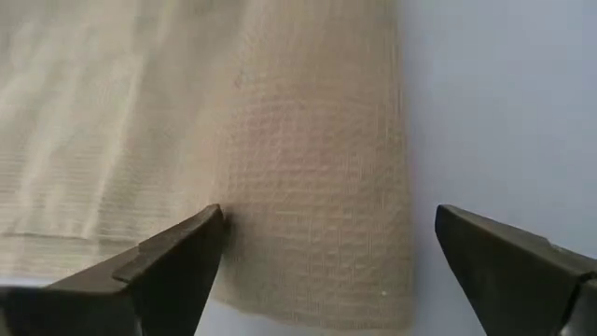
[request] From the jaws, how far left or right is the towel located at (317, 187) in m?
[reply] 0.004 m left
